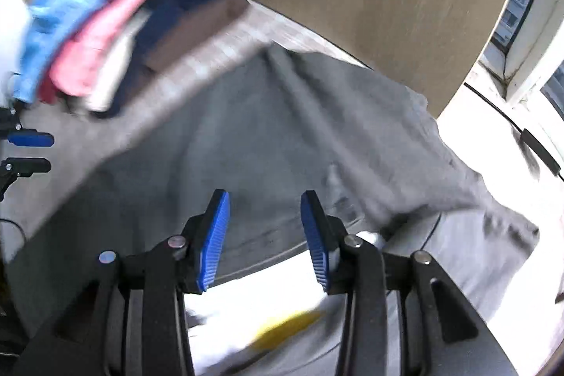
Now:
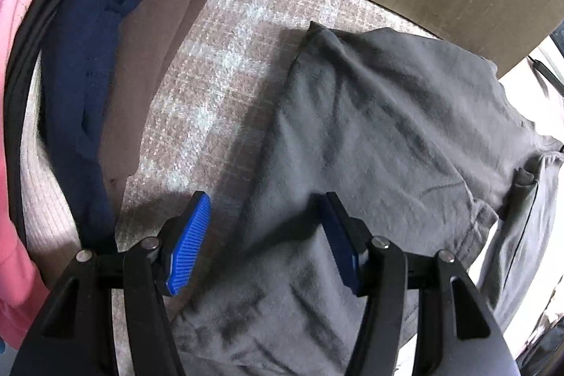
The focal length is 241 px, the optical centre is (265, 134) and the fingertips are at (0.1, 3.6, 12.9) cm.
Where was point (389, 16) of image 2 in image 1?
[335, 50]
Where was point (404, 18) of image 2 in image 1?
[346, 52]
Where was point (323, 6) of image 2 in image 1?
[293, 38]
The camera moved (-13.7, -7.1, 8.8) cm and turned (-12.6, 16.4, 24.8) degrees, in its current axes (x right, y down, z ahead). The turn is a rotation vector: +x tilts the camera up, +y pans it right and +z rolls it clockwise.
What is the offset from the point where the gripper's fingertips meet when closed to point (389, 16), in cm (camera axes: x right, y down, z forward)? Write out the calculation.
Same point in image 1: (335, 50)
Lens distortion: too large to triangulate
Estimated depth ~ 14.2 cm
Right of the camera ~ 9.0 cm
Down from the camera ~ -8.5 cm
Offset = (right, down, depth) - fingertips = (9.0, -8.5, 14.2) - (0.1, 3.6, 12.9) = (8.9, -12.1, 1.3) cm
Between the fingers? no
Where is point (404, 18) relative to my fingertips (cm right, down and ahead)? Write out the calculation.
Same point in image 1: (346, 52)
Lens distortion: too large to triangulate
Estimated depth ~ 14.4 cm
Right of the camera ~ 10.5 cm
Down from the camera ~ -8.8 cm
Offset = (right, down, depth) - fingertips = (10.5, -8.8, 14.4) - (0.1, 3.6, 12.9) = (10.4, -12.4, 1.5) cm
Between the fingers? no
